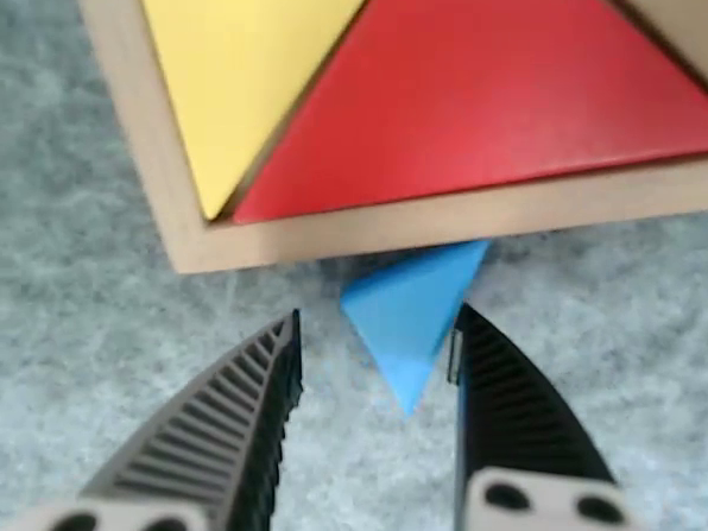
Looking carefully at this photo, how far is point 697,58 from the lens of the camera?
95 mm

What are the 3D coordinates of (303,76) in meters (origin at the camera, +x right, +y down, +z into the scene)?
(-0.009, -0.034, 0.097)

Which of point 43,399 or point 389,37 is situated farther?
point 43,399

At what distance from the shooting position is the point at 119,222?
124mm

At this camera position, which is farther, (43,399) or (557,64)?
(43,399)

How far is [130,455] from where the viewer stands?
0.278 feet

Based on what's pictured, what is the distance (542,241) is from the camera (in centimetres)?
11.8

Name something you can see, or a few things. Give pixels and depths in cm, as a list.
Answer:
- light blue triangle [415,308]: 11.9 cm

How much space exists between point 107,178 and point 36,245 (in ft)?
0.089

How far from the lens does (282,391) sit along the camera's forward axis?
0.107 metres

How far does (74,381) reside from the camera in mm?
147

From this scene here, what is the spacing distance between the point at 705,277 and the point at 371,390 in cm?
8.3

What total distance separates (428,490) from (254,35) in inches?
5.07

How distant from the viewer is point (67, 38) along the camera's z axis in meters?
0.106

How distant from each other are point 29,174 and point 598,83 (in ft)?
0.392

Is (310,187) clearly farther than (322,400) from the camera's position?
No

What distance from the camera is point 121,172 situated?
11.8cm

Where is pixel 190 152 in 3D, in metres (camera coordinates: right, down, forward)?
(-0.032, -0.022, 0.105)
